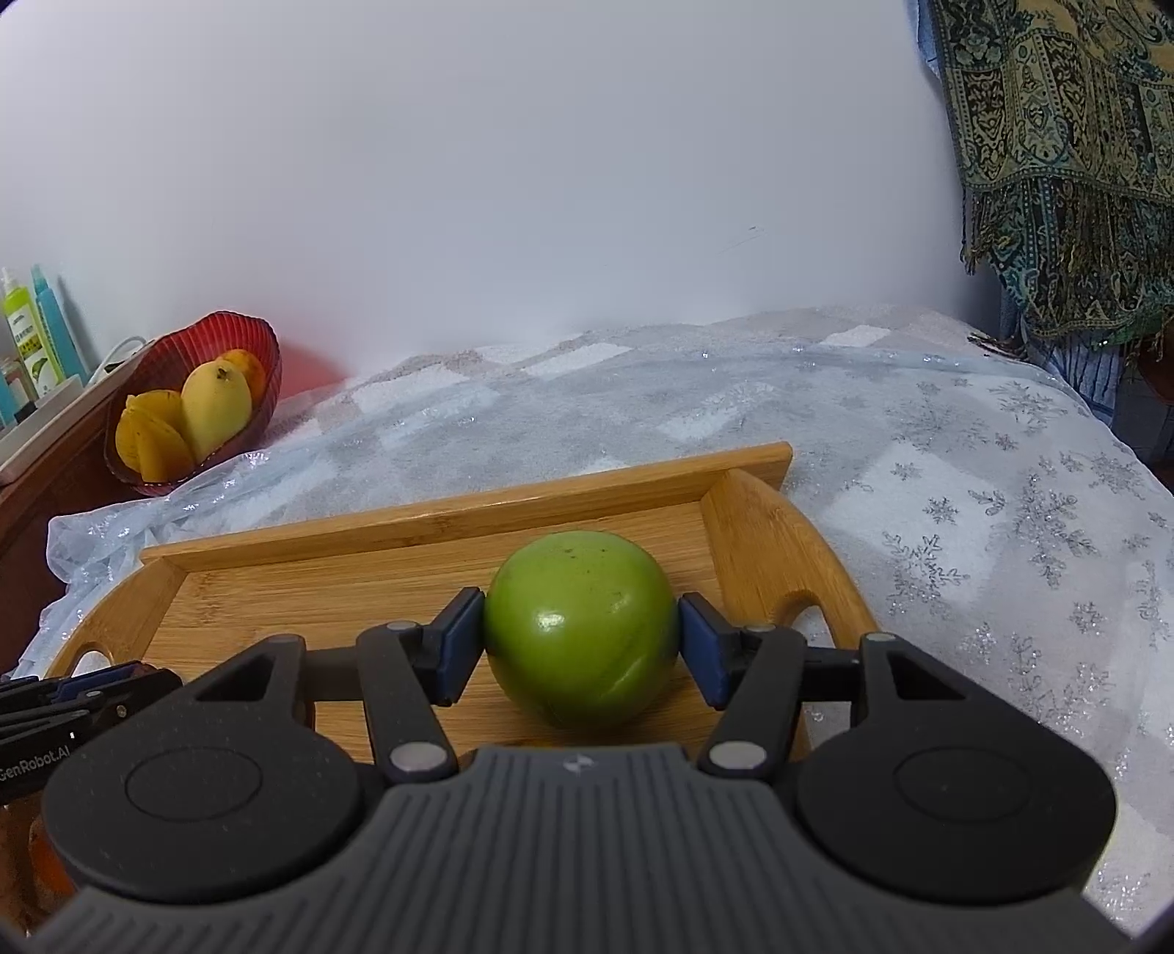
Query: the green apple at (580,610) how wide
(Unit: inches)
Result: 1.9 inches
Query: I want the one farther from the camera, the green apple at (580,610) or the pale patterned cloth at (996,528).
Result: the pale patterned cloth
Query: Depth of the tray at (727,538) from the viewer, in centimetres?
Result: 20.2 centimetres
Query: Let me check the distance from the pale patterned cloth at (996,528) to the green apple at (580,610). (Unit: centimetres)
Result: 19.5 centimetres
